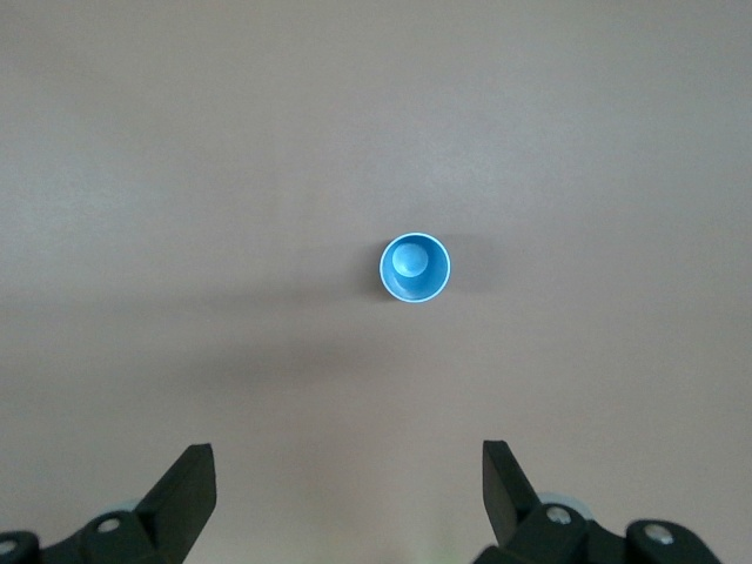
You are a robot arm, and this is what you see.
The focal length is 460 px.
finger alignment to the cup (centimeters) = 6.0 right, then 3.0 up
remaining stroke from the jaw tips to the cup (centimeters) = 43.3
